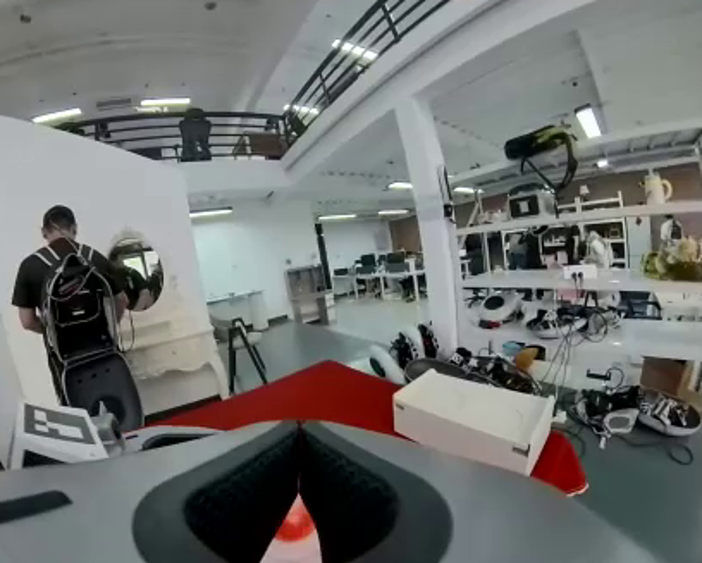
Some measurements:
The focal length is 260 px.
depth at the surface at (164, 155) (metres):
3.29
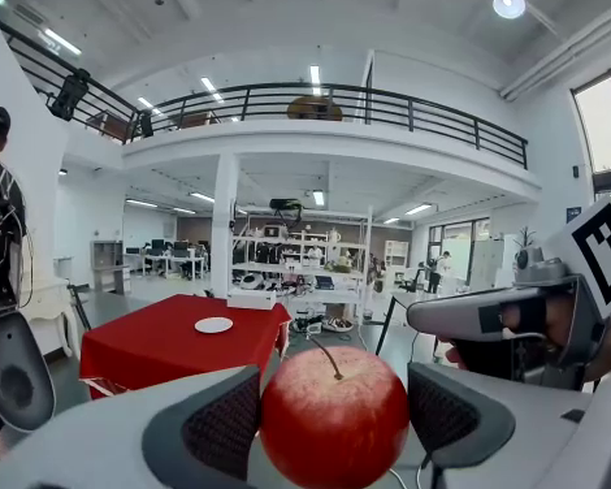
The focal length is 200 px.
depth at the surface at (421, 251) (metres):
5.86
